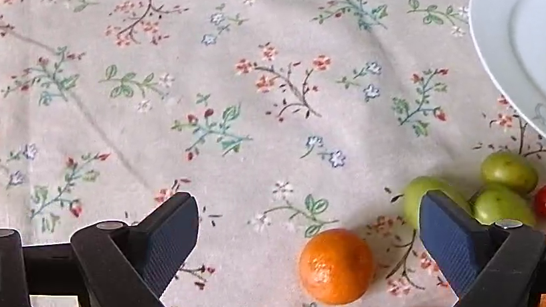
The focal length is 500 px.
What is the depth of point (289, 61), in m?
0.30
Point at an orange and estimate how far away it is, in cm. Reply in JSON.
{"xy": [336, 266], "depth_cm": 19.4}
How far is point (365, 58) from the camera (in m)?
0.30
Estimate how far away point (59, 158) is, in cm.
24.4
